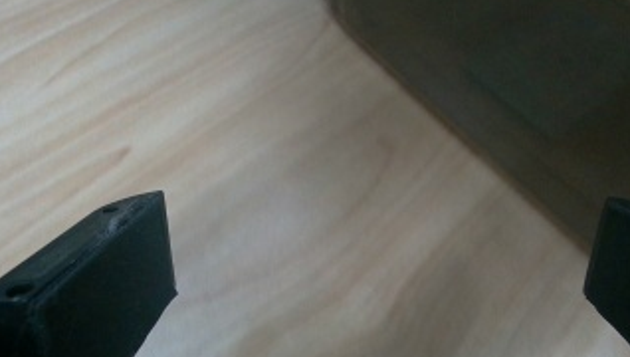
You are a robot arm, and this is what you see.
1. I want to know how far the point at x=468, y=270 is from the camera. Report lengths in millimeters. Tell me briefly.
The estimated depth of the point at x=468, y=270 from the camera is 136 mm.
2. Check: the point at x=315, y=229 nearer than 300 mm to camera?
Yes
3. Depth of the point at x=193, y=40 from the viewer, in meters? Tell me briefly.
Looking through the camera, the point at x=193, y=40 is about 0.185 m away.
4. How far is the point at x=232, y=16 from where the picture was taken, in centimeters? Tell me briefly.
Looking through the camera, the point at x=232, y=16 is about 19.2 cm away.
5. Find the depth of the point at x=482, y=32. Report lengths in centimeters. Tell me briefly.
The estimated depth of the point at x=482, y=32 from the camera is 18.8 cm.
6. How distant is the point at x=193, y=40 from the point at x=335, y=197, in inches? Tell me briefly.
A string stretched from the point at x=335, y=197 to the point at x=193, y=40 would measure 3.7 in.
